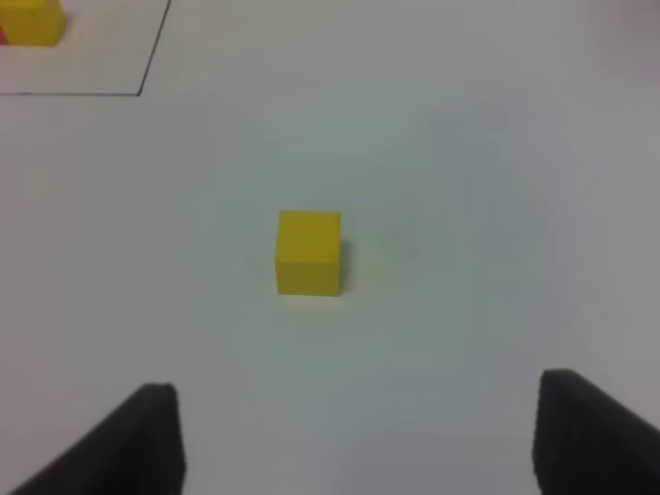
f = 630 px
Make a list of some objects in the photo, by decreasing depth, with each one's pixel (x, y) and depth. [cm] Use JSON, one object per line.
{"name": "yellow cube", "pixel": [22, 22], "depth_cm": 54.1}
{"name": "yellow cube", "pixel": [307, 256], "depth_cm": 38.1}

